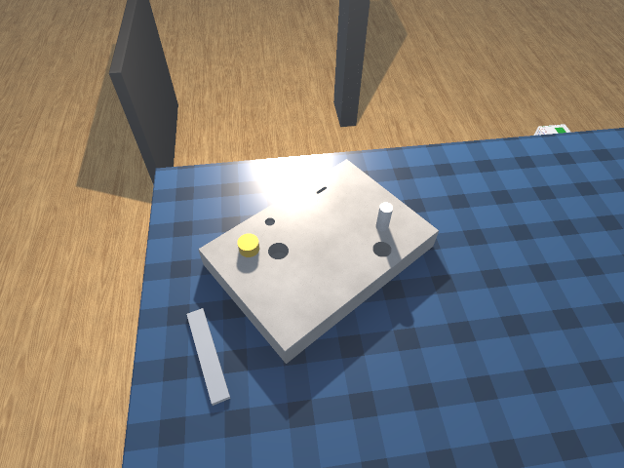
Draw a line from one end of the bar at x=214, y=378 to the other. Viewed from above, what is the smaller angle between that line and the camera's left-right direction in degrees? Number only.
67
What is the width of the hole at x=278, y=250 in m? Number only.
0.022
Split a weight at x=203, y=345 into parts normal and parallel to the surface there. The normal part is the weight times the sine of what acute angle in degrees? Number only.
90
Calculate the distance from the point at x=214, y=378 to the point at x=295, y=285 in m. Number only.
0.117
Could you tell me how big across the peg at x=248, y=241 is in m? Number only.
0.022
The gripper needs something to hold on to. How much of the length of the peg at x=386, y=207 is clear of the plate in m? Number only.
0.033
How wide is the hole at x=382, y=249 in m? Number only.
0.020
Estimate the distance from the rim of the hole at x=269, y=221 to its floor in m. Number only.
0.006
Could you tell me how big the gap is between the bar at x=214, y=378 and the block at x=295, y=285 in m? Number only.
0.030
